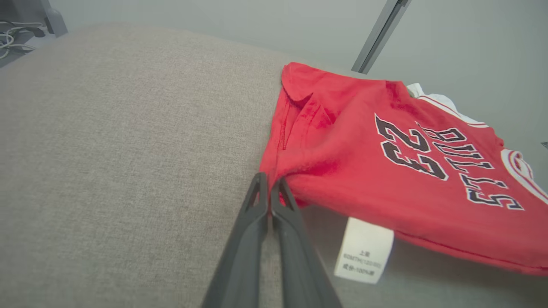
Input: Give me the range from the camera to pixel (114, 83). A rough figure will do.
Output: Pixel (114, 83) sits about 0.24 meters away.
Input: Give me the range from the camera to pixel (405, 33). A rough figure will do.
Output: Pixel (405, 33) sits about 0.63 meters away.
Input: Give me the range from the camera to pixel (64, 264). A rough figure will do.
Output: Pixel (64, 264) sits about 0.13 meters away.
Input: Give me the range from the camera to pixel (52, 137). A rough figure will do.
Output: Pixel (52, 137) sits about 0.18 meters away.
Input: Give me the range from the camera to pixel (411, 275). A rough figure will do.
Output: Pixel (411, 275) sits about 0.18 meters away.
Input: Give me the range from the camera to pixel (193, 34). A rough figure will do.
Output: Pixel (193, 34) sits about 0.38 meters away.
